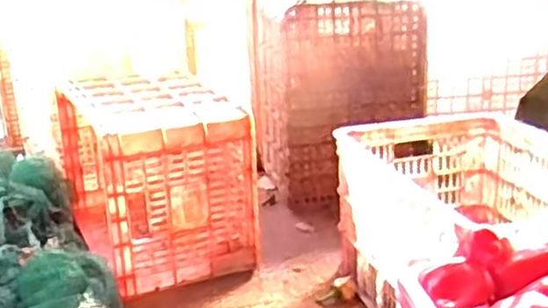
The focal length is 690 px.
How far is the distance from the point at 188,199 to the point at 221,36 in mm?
1154

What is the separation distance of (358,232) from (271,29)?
2.232ft

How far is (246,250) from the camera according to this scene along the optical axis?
1.415 meters

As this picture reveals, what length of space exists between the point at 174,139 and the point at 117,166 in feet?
0.377

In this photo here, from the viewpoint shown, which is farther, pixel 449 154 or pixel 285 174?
pixel 285 174

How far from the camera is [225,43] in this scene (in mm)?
2370

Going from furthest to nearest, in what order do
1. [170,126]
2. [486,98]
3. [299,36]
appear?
[486,98]
[299,36]
[170,126]

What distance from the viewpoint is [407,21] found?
168.5 cm

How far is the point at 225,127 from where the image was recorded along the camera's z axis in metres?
1.326

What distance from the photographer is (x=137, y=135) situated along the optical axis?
125.1 centimetres

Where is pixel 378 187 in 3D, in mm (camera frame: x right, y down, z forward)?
(179, 58, 1187)

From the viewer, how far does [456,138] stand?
1.457 m

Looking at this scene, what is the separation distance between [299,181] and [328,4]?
0.440m

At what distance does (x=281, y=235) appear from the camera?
164.8 centimetres

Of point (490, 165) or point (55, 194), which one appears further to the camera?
point (55, 194)

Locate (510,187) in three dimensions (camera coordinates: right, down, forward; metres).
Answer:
(0.477, 0.067, 1.387)

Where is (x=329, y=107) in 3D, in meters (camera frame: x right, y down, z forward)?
(0.139, -0.115, 1.721)

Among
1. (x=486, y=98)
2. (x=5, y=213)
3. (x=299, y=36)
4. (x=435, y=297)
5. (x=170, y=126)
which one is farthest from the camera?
(x=486, y=98)

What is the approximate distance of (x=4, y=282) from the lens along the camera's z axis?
1261 millimetres

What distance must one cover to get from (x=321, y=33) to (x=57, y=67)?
3.009 ft

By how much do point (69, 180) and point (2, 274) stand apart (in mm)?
530

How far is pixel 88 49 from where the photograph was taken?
2286mm

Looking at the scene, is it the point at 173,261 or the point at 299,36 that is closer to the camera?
the point at 173,261
